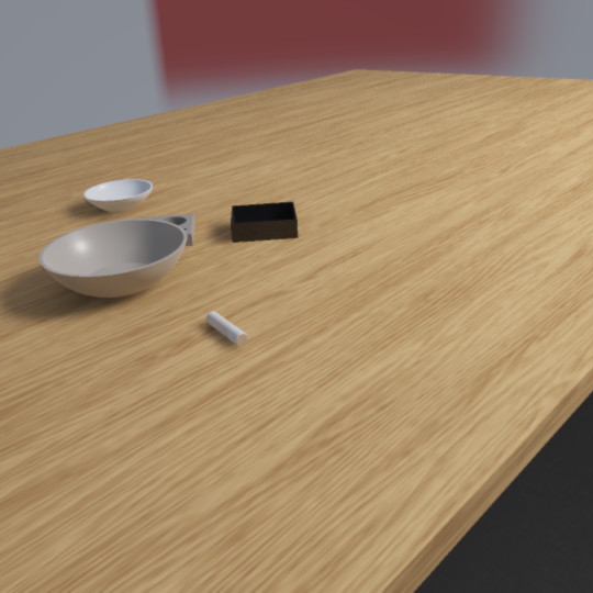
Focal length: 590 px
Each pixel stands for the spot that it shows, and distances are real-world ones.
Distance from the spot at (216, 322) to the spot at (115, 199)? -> about 0.372 metres
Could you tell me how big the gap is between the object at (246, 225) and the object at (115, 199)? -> about 0.126 metres
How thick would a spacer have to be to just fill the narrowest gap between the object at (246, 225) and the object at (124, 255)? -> about 0.065 metres
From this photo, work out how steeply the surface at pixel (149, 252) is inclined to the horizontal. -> about 42 degrees
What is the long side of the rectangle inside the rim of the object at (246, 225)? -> about 0.065 metres
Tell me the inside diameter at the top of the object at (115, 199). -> about 0.082 metres
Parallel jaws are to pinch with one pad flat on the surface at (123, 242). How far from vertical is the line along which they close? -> about 51 degrees
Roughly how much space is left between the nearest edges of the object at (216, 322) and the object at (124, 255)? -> about 0.065 metres
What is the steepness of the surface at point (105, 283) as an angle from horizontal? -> about 61 degrees
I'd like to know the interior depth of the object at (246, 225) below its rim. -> about 0.019 metres
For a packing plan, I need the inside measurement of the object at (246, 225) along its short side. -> about 0.055 metres
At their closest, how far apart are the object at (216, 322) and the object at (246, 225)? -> about 0.163 metres
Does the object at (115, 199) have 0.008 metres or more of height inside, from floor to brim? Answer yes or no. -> yes
